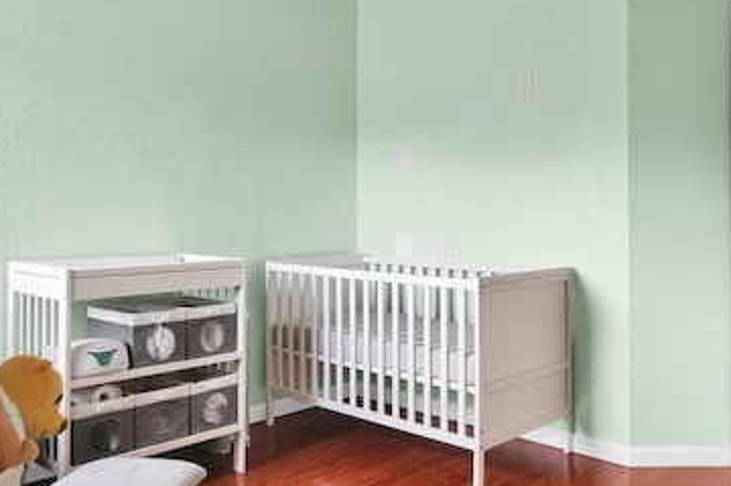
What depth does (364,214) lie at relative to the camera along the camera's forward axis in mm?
4075

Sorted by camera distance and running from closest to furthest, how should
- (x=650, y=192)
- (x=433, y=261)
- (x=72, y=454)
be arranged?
(x=72, y=454)
(x=650, y=192)
(x=433, y=261)

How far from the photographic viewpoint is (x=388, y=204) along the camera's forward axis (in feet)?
13.0

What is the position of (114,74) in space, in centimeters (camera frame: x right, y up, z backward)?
(-105, 71, -303)

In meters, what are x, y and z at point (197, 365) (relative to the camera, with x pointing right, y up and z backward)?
(-0.65, -0.47, -2.87)

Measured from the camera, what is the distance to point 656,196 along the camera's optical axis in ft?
9.89

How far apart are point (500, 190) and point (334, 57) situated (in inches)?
47.6

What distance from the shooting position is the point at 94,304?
117 inches

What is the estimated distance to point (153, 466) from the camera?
2.09 metres

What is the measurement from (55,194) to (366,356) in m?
1.43

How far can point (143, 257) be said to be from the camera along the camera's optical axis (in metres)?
3.14

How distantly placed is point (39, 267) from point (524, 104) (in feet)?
7.10

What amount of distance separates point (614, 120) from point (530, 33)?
59 cm

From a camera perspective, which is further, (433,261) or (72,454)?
(433,261)

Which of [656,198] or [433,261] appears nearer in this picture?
[656,198]

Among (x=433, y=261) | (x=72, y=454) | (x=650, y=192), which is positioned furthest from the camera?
(x=433, y=261)

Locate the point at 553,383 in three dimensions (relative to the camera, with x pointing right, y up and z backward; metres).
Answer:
(0.79, -0.59, -3.12)

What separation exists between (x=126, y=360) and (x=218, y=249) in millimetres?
893

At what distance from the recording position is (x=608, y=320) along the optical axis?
312 centimetres

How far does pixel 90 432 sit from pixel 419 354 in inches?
49.9

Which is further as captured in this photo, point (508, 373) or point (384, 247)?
point (384, 247)

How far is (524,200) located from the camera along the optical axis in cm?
337

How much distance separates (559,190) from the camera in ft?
10.7
